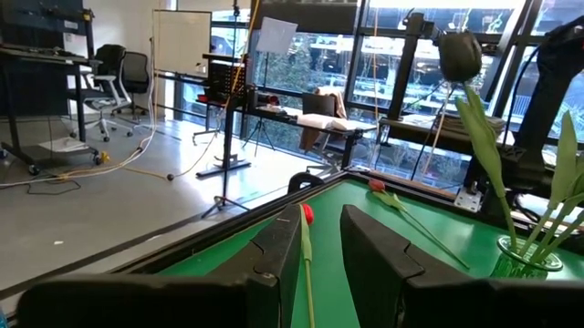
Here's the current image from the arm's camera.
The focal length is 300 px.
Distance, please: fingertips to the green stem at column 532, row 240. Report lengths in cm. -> Roughly 27.4 centimetres.
